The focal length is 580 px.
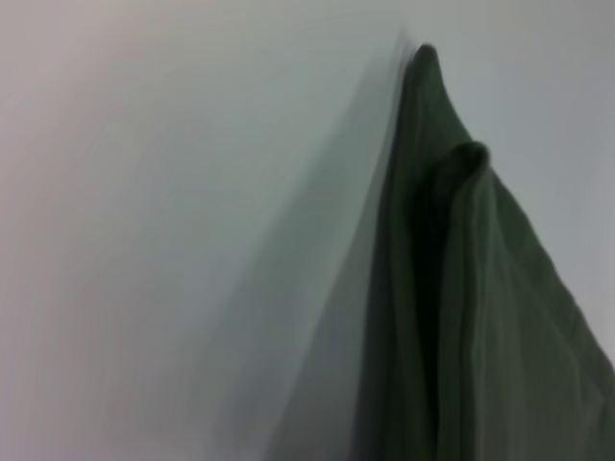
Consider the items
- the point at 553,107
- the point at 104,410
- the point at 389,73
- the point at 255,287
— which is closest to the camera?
the point at 104,410

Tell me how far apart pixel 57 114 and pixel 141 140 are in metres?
0.022

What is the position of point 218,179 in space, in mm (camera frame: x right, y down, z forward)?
(-25, -16, 175)

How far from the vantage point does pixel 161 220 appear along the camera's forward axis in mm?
161

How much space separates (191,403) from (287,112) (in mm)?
99

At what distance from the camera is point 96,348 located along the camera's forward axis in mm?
147

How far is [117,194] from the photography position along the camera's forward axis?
0.153 m

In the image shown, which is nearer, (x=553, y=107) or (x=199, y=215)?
(x=199, y=215)

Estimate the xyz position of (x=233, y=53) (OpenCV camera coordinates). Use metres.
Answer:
(-0.021, -0.056, 0.182)

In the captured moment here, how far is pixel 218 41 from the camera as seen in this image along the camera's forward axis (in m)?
0.178

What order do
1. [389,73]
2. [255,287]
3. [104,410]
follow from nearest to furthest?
1. [104,410]
2. [255,287]
3. [389,73]

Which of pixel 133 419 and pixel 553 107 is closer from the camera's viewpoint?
pixel 133 419

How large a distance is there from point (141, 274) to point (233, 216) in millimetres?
35

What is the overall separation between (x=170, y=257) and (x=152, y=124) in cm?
3.7

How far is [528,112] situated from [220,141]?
271 mm

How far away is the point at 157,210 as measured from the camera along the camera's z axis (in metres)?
0.160

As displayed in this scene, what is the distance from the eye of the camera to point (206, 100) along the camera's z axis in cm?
17.2

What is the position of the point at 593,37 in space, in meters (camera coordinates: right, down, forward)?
(0.249, -0.167, 0.503)

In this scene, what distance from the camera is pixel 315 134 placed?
212mm

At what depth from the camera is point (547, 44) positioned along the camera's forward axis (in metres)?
0.413

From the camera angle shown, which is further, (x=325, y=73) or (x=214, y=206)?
(x=325, y=73)

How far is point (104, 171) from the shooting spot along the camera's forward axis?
5.93 inches

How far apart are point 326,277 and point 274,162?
1.88 inches
